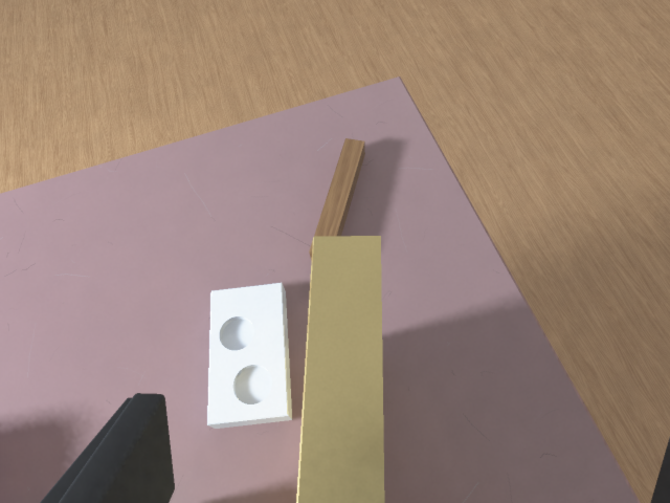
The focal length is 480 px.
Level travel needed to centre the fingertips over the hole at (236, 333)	10.6 cm
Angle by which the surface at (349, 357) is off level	0 deg
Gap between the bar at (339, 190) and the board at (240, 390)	2.4 cm
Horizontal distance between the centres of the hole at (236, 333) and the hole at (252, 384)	2.9 cm
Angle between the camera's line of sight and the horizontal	62 deg
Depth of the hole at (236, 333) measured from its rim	0.5 cm
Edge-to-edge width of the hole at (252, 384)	2.0 cm
